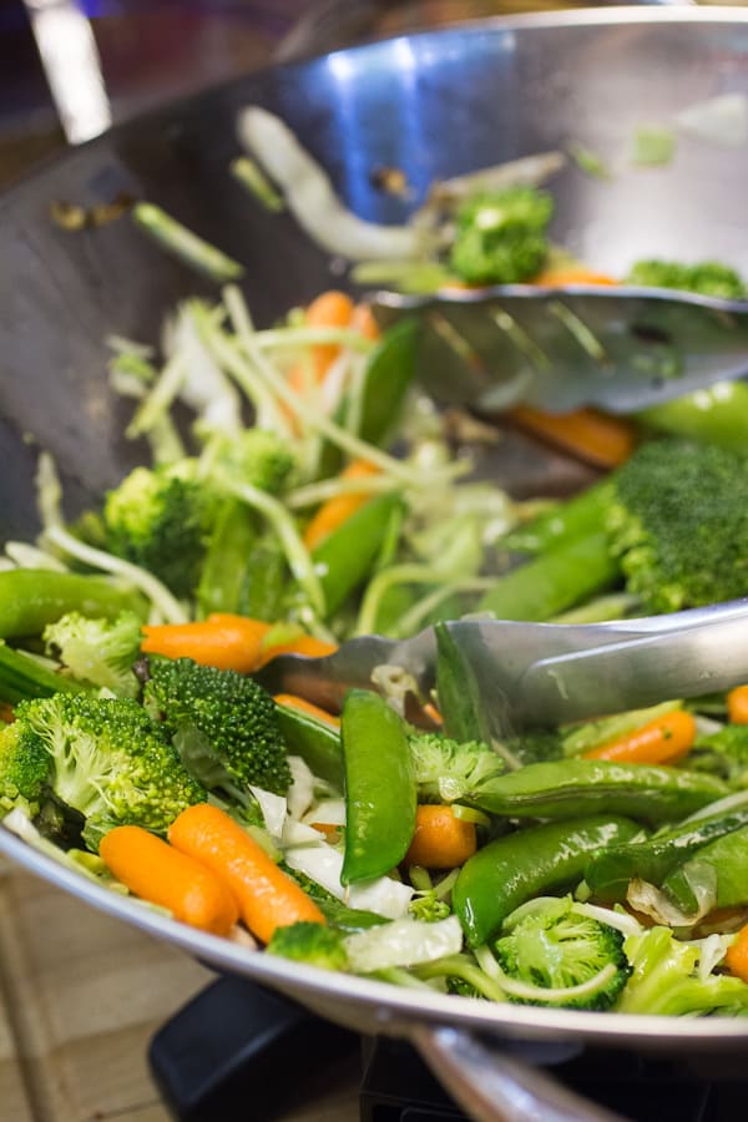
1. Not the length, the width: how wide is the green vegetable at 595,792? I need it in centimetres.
1.4 centimeters
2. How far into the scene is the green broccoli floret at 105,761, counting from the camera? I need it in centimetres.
41.3 centimeters
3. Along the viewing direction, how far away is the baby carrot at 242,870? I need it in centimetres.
39.2 centimeters
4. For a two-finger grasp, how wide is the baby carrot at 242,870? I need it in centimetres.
1.3 centimeters
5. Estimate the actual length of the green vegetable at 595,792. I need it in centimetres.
7.2 centimeters
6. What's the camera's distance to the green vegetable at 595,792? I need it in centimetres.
43.7 centimeters
